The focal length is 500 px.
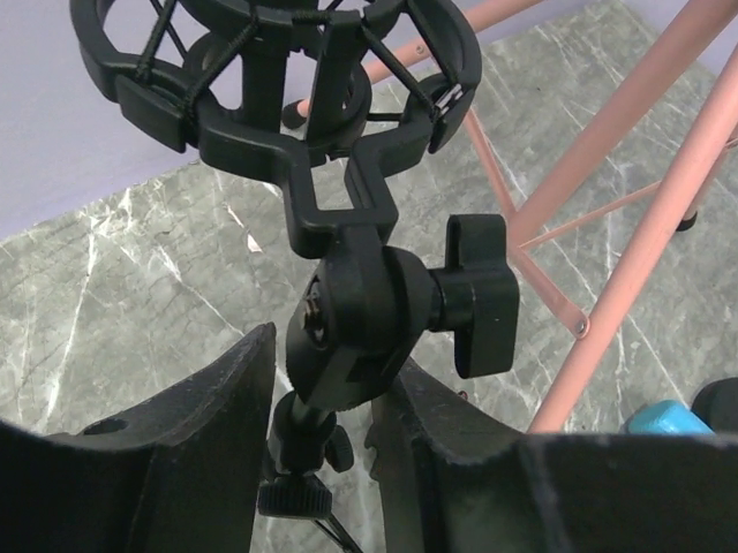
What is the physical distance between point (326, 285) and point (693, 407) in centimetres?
39.9

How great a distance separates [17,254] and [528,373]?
36.0 centimetres

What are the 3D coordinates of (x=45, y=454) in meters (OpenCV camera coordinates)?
(-0.024, 0.013, 0.036)

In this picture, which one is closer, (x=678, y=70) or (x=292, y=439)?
(x=292, y=439)

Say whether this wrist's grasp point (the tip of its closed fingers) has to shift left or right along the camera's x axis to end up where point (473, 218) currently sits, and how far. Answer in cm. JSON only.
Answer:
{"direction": "right", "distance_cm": 3.2}

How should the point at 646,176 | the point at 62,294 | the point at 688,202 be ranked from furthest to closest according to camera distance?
1. the point at 646,176
2. the point at 62,294
3. the point at 688,202

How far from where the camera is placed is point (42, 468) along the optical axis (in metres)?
0.035

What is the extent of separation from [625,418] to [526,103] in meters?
0.316

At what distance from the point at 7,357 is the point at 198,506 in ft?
0.970

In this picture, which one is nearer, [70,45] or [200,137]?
[200,137]

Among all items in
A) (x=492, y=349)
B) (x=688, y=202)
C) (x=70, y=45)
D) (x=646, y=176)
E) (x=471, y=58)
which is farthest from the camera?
(x=646, y=176)

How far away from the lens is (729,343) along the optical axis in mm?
417

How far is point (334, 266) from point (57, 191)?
1.078 ft

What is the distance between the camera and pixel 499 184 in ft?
1.164

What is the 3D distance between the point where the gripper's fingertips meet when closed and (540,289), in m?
0.162

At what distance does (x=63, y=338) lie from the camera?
29.8cm

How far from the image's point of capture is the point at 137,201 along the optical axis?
0.356m

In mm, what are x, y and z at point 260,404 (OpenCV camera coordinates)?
(-24, 28, 108)

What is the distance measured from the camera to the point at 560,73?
55.1 cm

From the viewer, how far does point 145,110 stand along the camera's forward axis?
9.7cm

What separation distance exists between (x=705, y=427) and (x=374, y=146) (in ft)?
1.097

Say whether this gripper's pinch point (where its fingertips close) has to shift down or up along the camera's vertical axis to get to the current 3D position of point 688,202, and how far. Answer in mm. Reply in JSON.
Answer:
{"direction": "up", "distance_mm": 48}

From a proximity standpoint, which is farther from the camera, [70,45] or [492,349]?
[70,45]

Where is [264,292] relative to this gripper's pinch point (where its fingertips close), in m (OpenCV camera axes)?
(-0.059, -0.008, 0.196)

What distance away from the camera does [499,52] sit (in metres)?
0.545

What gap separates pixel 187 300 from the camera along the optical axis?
32.9 cm

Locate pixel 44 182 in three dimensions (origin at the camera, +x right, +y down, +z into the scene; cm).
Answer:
(-21.4, -6.2, 31.6)
